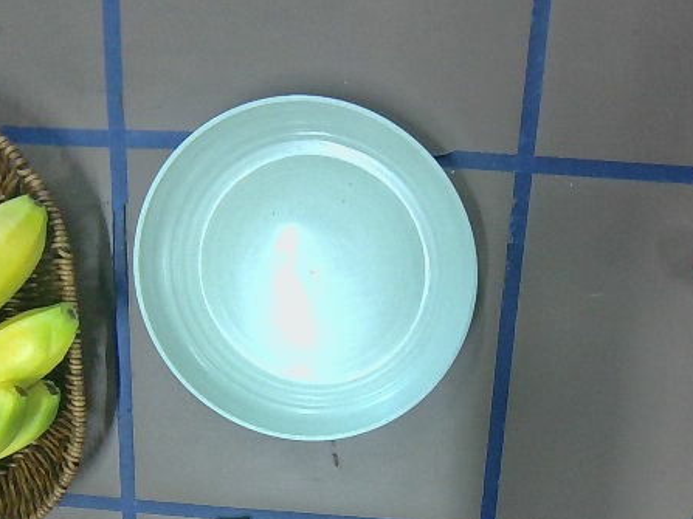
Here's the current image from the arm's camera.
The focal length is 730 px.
The plate at (x=307, y=278) measures 197 mm across.
Looking through the camera, the plate at (x=307, y=278) is about 433 mm away.
